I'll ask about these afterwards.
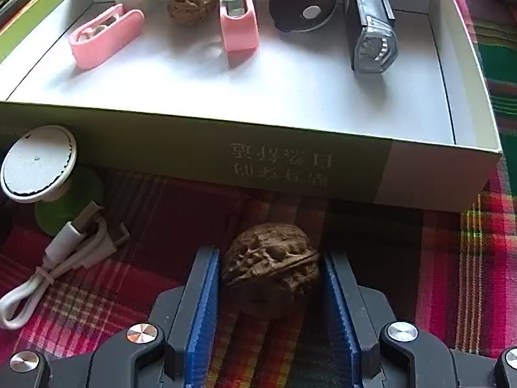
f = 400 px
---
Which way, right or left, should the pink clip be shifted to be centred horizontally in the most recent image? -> right
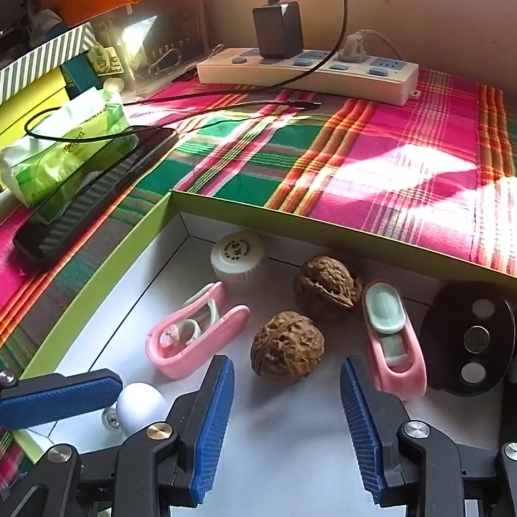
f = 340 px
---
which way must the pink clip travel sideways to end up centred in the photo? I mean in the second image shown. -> left
